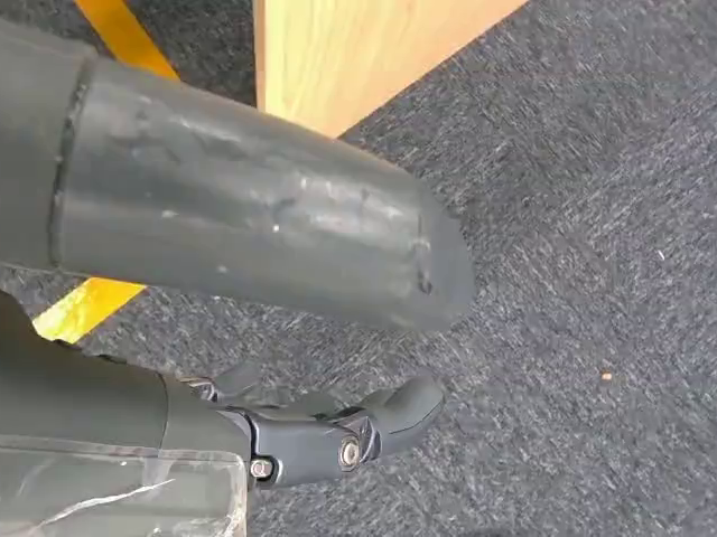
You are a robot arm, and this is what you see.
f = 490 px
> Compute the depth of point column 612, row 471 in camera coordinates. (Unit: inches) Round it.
30 in.
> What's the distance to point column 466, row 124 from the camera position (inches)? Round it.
30 in.
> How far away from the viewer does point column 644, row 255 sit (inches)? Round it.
31 in.
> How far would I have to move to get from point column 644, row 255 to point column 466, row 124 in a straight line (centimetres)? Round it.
35 cm.
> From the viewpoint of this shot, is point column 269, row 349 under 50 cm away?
No.
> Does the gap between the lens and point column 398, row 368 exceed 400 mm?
Yes.
